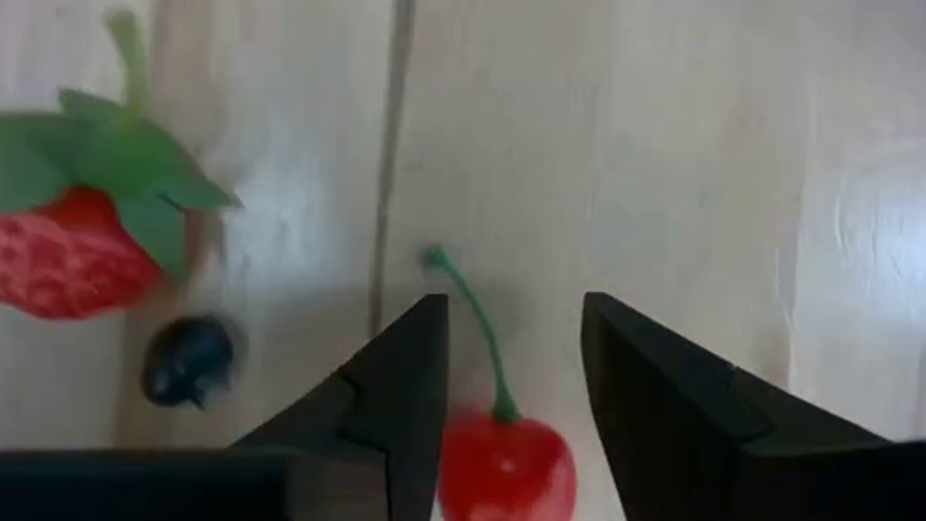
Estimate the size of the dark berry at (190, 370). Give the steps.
True size ≈ 1.4 cm
Edges: (190, 317), (190, 404)
Apparent size = 404 - 317 = 87 px
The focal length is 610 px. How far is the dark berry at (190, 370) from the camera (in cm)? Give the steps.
Depth = focal length * true size / apparent size = 610 * 1.4 / 87 = 9.8 cm
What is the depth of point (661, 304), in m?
0.120
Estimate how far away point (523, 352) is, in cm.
11.6
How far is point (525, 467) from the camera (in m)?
0.096
